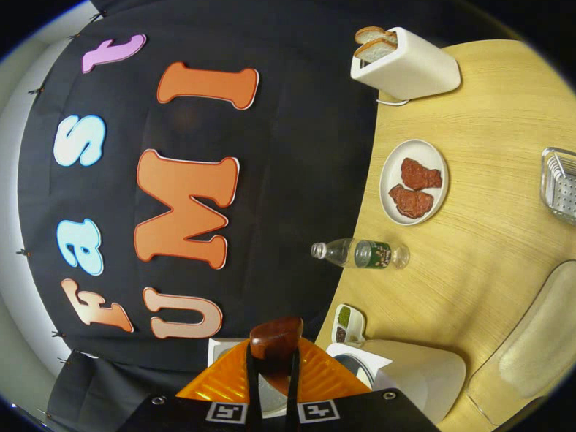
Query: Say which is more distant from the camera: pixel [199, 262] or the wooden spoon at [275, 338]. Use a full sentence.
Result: Between pixel [199, 262] and the wooden spoon at [275, 338], the object deeper in the scene is pixel [199, 262].
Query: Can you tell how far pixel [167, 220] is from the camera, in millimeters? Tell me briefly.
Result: Pixel [167, 220] lies at roughly 631 millimeters from the camera.
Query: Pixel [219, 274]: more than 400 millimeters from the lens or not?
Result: yes
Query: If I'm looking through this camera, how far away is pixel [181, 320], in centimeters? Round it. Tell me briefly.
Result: Pixel [181, 320] lies at roughly 75 centimeters from the camera.
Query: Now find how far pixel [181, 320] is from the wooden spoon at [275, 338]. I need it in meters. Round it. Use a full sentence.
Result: Between the wooden spoon at [275, 338] and pixel [181, 320], the distance is 0.86 meters.
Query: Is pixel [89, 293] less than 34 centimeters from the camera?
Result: no
